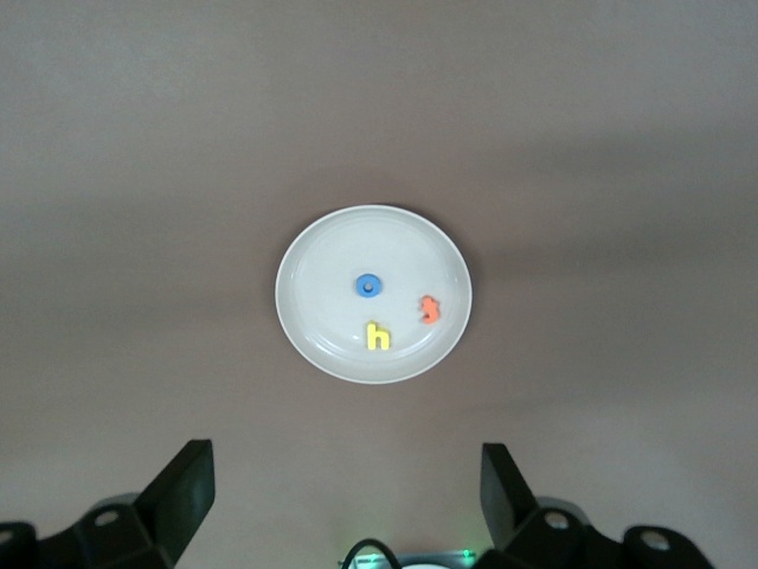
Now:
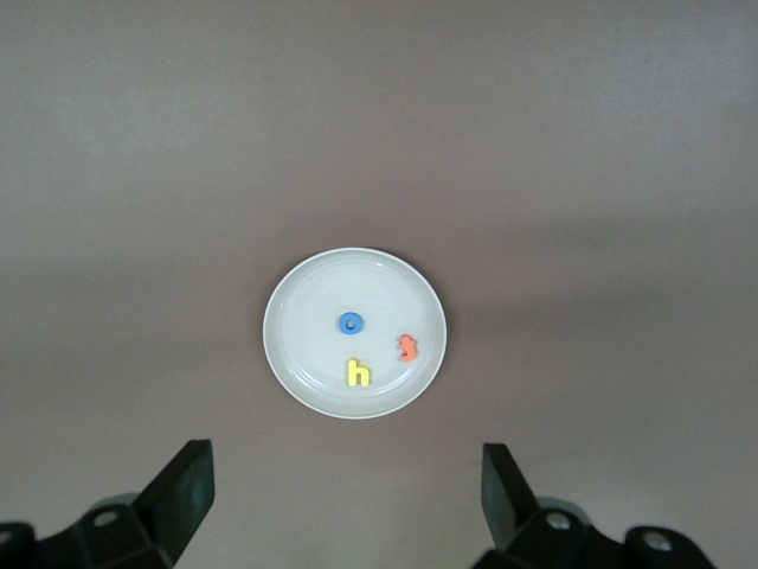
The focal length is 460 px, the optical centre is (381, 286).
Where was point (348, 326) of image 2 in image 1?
[366, 288]
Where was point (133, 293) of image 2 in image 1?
[136, 259]
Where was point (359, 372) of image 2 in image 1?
[379, 336]
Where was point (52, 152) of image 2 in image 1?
[30, 107]
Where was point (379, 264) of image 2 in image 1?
[398, 222]
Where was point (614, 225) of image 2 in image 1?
[661, 171]
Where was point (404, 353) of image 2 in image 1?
[426, 315]
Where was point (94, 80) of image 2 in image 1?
[64, 18]
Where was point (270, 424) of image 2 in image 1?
[288, 389]
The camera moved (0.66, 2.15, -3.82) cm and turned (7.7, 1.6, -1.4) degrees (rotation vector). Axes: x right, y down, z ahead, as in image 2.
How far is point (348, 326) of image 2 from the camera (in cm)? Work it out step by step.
Match in image 1: (366, 288)
Lens distortion: small
With the camera's turn undone = (366, 288) rotated by (-7.7, -1.6, 1.4) degrees = (352, 350)
Shift in y = 350 - 326 = 24 px
Pixels from centre = 350 - 286 = 64 px
Depth = (focal length * move down - pixels from centre * move ahead) / shift = (460 * 2.15 - 64 * (-3.82)) / 24 = (989 - (-244.48)) / 24 = 1233.48 / 24 = 51.4 cm
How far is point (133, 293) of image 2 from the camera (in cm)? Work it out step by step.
Match in image 1: (136, 259)
Lens distortion: small
With the camera's turn undone = (136, 259) rotated by (-7.7, -1.6, 1.4) degrees = (119, 315)
Shift in y = 315 - 293 = 22 px
Pixels from centre = 315 - 286 = 29 px
Depth = (focal length * move down - pixels from centre * move ahead) / shift = (460 * 2.15 - 29 * (-3.82)) / 22 = (989 - (-110.78)) / 22 = 1099.78 / 22 = 50.0 cm
